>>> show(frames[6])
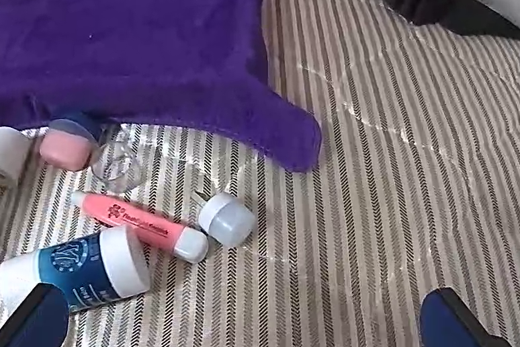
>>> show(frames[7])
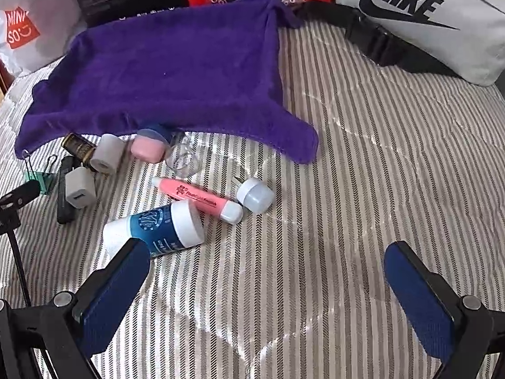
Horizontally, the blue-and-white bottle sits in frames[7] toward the left.
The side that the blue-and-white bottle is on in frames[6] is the left.
